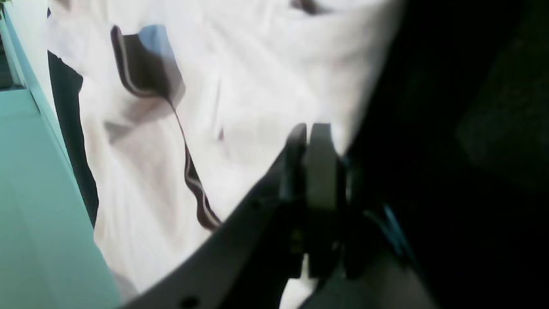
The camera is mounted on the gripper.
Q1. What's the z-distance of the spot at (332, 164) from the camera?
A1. Around 9.3 centimeters

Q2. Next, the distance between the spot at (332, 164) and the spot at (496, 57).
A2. Around 4.7 centimeters

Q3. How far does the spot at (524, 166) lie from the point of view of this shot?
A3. Around 7.6 centimeters

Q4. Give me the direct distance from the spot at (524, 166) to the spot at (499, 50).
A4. Around 2.8 centimeters

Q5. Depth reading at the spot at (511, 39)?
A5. Around 7.3 centimeters

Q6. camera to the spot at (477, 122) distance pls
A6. Around 8.4 centimeters

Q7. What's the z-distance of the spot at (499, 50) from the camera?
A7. Around 7.6 centimeters

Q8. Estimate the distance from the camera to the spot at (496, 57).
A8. Around 7.7 centimeters

